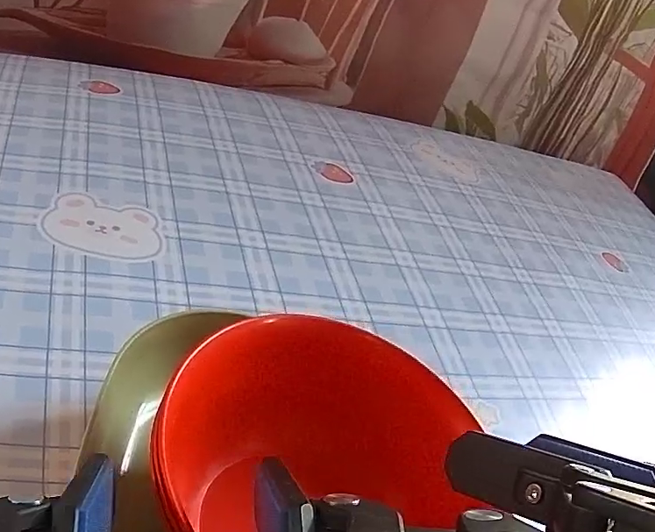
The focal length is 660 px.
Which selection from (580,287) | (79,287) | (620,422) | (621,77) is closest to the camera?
(79,287)

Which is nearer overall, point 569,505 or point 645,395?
point 569,505

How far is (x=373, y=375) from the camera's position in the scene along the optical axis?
22.4 centimetres

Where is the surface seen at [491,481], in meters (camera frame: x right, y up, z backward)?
(0.047, -0.058, -0.172)

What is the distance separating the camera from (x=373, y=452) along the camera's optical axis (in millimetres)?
222

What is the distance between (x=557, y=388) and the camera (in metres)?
0.368

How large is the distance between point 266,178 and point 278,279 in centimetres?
9.6

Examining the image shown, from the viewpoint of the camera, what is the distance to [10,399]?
22.5 cm

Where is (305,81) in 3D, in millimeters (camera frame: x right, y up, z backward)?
(-17, 185, -646)

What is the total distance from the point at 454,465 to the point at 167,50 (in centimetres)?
49.6

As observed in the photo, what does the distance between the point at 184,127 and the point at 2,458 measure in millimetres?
276

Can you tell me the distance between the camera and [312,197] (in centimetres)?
41.3

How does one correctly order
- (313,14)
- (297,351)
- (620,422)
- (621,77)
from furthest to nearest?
(621,77), (313,14), (620,422), (297,351)

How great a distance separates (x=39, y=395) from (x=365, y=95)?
0.527 metres

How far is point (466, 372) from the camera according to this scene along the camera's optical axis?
13.47 inches

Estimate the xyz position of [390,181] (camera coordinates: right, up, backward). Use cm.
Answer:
(4.6, 6.0, -46.8)

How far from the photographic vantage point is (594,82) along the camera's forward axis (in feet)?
2.413

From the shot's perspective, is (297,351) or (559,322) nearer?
(297,351)

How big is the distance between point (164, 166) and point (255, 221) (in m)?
0.066

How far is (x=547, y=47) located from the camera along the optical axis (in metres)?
0.691

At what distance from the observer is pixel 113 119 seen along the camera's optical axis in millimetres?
405

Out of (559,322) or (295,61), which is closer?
(559,322)

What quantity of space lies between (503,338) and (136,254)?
0.704 feet
